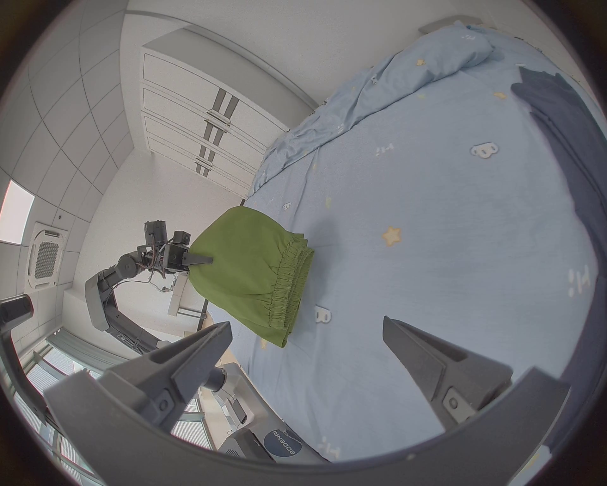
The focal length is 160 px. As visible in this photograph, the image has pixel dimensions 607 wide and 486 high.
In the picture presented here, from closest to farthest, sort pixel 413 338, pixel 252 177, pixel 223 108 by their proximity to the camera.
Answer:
pixel 413 338
pixel 223 108
pixel 252 177

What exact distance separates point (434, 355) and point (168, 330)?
4.00 m

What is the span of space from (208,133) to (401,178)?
1811 mm

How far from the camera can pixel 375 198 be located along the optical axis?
322 mm

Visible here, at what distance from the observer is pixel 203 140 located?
1.41 meters

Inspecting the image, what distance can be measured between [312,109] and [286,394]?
1987 mm

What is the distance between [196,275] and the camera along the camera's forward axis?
11.96 inches

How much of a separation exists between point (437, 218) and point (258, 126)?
1.48 meters

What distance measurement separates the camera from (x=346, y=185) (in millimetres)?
414

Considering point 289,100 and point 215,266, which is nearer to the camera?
point 215,266

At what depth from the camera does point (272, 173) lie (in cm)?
95.5

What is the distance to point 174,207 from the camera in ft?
7.94

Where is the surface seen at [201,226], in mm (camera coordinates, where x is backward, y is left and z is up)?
(-2676, 1839, 325)

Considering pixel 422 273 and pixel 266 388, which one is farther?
pixel 266 388

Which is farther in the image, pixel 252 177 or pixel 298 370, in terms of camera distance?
pixel 252 177

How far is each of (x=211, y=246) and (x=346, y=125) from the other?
0.60 meters

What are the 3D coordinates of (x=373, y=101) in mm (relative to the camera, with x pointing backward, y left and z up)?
(-415, -235, 479)

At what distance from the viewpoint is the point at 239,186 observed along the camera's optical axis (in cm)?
218.3

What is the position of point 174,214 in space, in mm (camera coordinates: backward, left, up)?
(-2425, 2288, 520)

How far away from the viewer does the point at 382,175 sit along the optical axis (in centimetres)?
32.7

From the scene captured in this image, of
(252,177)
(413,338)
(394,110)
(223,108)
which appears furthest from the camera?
(252,177)

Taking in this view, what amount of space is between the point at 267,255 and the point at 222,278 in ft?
0.33

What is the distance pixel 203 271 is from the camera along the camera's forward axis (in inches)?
11.98
